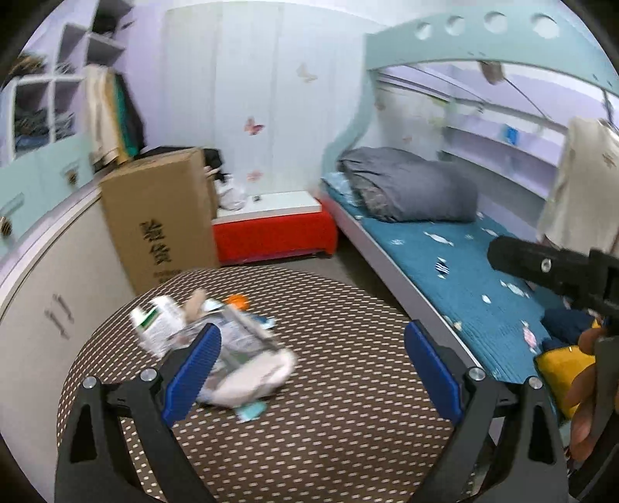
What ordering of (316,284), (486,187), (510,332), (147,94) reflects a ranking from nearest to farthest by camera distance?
(316,284), (510,332), (147,94), (486,187)

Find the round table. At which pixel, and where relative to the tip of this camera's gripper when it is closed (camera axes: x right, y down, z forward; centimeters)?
[348,425], offset (3.9, 14.4, 7.6)

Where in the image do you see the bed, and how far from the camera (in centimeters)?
[457,279], 86.3 centimeters

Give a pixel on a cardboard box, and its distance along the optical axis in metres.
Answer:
(158, 220), 0.833 metres

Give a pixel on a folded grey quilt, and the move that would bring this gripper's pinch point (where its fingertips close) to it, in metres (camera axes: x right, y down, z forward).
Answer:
[406, 185], offset (0.525, -0.434, 1.068)

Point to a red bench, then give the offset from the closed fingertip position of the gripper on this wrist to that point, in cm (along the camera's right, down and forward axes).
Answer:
(270, 236), offset (-25.1, -17.0, 130.7)

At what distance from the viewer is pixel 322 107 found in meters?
1.393

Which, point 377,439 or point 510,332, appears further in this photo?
point 510,332

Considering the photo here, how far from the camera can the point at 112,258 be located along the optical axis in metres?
0.784

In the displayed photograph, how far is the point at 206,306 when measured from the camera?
0.317m

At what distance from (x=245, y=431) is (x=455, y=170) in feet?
5.555

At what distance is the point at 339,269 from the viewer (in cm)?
158.6

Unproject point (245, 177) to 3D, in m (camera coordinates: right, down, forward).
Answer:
(-0.456, -0.555, 1.533)

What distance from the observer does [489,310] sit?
2.301 feet

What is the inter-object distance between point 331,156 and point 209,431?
1707 mm

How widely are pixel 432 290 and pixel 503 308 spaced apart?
1.103 feet

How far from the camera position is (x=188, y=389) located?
7.3cm

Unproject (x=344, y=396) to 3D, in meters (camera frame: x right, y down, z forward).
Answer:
(0.038, 0.157, 0.236)

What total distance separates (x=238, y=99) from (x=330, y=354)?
1.542m

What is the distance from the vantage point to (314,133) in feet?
4.894

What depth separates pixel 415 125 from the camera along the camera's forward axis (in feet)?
5.290

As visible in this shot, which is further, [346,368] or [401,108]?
[401,108]
